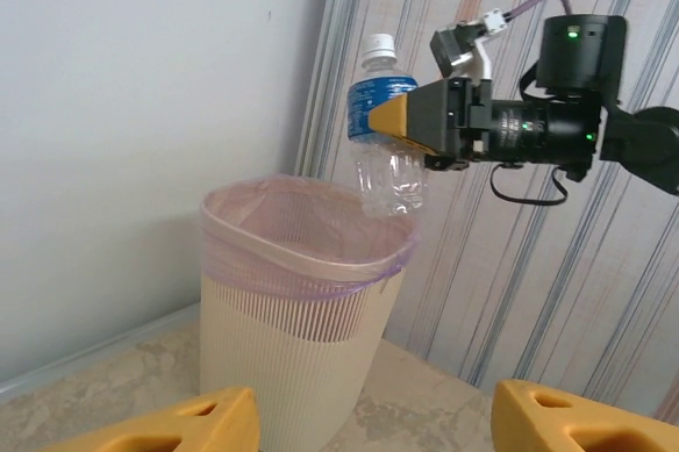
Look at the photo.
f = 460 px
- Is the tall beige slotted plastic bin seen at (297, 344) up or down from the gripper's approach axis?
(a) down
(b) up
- a
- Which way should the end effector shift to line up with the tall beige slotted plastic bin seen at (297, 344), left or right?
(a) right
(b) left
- b
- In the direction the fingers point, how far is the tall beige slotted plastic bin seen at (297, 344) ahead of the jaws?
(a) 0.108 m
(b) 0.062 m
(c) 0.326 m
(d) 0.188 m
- c
